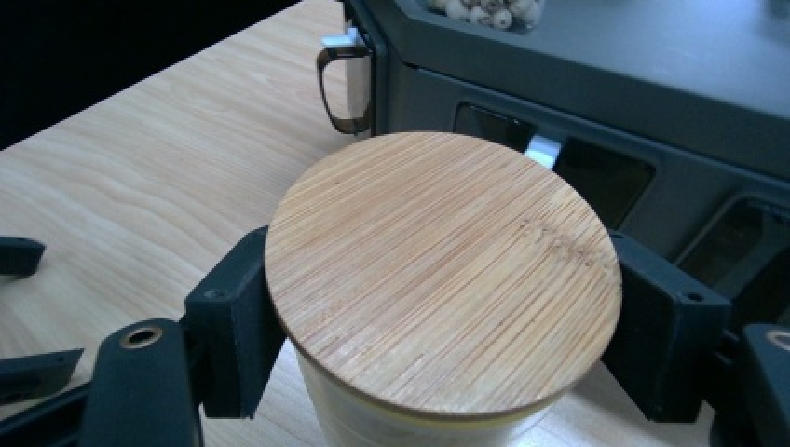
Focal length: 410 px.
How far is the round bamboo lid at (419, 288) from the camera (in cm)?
6.2
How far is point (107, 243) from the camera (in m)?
0.270
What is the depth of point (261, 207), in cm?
29.4
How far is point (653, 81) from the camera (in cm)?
13.7
